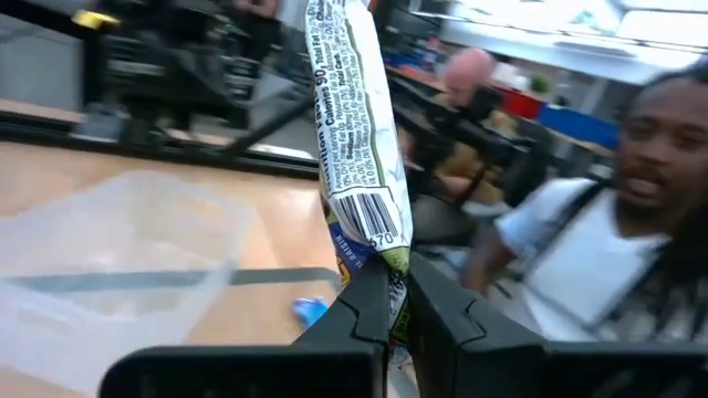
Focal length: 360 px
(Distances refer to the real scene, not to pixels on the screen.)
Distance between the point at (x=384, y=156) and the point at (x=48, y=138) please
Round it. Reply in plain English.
Close to 25 inches.
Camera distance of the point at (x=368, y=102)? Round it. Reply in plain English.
4 inches or so.
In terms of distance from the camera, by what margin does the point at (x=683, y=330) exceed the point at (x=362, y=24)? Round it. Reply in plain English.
By about 16 inches.
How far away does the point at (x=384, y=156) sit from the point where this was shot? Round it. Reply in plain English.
Somewhere near 4 inches.
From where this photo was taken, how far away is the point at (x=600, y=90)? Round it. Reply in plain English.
I'd estimate 130 inches.
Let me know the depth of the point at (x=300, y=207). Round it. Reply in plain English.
Looks like 25 inches.
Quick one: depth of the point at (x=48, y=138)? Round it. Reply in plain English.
It's roughly 21 inches from the lens.
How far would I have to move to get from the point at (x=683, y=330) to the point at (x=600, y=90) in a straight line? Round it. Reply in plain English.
Just about 139 inches.
